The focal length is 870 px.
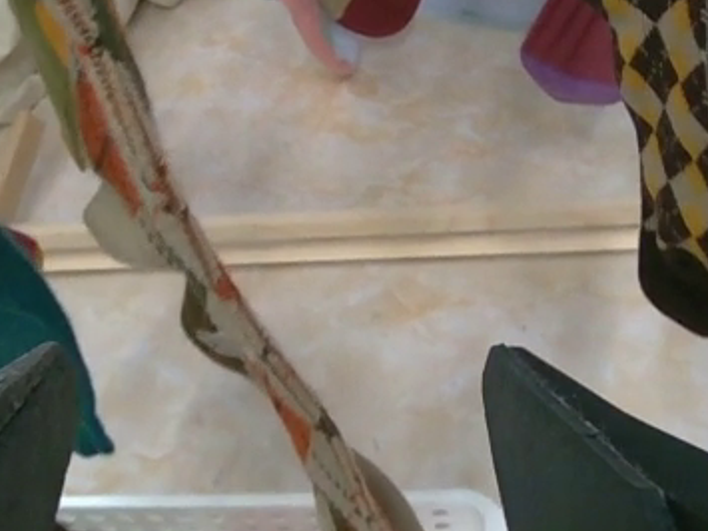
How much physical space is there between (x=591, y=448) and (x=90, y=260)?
0.51 metres

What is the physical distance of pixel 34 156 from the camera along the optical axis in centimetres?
65.2

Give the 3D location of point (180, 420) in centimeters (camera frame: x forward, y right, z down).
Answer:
(51.1, -10.4, 9.2)

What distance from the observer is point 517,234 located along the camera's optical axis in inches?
20.88

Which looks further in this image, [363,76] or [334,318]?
[363,76]

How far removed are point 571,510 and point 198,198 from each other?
52.4 cm

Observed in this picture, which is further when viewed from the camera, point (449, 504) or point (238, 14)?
point (238, 14)

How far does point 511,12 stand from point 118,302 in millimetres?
370

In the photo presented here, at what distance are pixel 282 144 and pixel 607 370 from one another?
0.908 ft

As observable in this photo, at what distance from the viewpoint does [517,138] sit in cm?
59.8

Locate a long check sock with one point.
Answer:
[120, 178]

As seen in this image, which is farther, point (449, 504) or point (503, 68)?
point (503, 68)

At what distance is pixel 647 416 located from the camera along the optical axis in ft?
1.56

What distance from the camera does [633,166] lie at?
1.874 ft

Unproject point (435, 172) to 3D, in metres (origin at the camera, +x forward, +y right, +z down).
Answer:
(0.591, 0.055, -0.063)

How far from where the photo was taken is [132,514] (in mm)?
404

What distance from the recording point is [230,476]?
487mm

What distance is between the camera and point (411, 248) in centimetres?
54.2
